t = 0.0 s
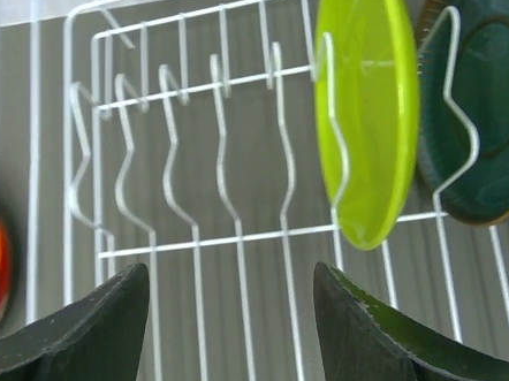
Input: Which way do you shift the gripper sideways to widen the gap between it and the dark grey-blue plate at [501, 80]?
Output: left
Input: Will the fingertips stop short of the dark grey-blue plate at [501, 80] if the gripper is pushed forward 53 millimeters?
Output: yes
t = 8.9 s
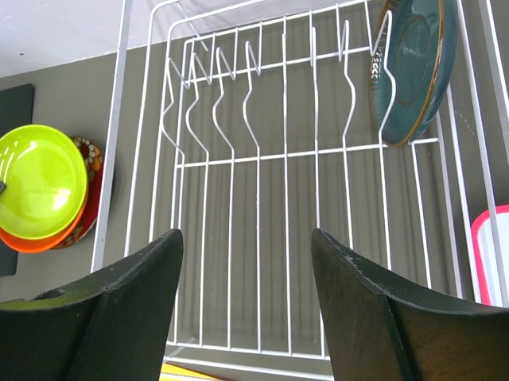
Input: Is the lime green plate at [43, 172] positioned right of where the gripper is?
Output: no
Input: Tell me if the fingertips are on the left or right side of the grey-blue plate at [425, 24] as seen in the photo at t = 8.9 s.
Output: left
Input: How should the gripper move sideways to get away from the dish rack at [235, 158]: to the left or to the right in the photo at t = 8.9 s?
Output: right
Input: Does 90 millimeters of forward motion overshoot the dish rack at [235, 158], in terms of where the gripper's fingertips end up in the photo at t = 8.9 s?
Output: no
